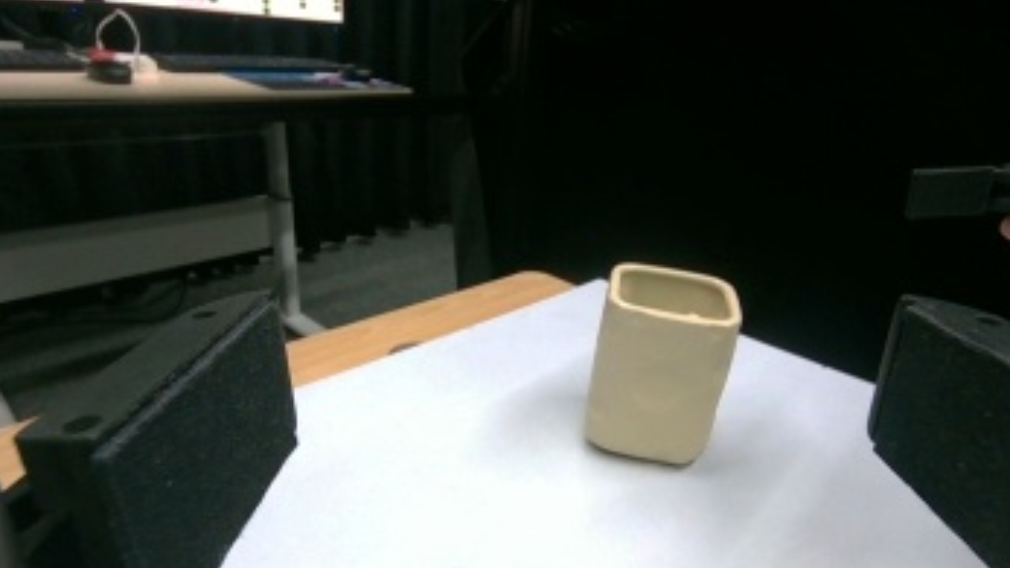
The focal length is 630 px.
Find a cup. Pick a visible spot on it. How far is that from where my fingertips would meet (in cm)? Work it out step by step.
Where the fingertips would meet: at (592, 383), depth: about 11.2 cm
Cup: at (662, 359), depth: about 37.5 cm
Ahead = object depth - fingertip depth = 37.5 - 11.2 = 26.3 cm
Right of the fingertips: about 6.6 cm
Down from the fingertips: about 0.2 cm
Total distance = sqrt(ahead^2 + right^2 + down^2) = sqrt(26.3^2 + 6.6^2 + 0.2^2) = 27.1 cm
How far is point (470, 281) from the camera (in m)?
1.692
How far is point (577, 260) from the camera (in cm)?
151.7
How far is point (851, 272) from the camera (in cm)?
93.1
